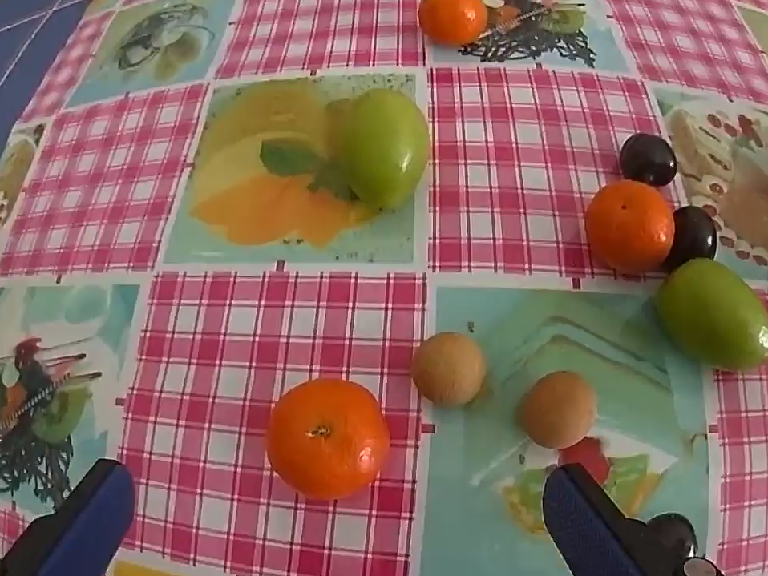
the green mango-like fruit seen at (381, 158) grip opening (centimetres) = 3.6
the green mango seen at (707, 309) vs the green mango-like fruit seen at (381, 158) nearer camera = green mango
